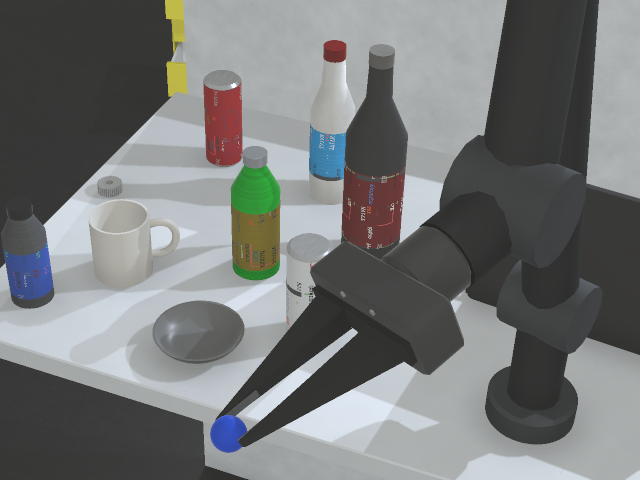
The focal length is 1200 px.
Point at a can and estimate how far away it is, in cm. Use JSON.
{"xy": [223, 118], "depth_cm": 167.9}
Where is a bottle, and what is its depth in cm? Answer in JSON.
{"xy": [375, 163], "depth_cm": 144.2}
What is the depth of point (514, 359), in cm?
128.9
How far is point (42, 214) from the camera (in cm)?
320.2
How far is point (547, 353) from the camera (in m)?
1.253
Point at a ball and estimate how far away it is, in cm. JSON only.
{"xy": [227, 433], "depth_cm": 80.1}
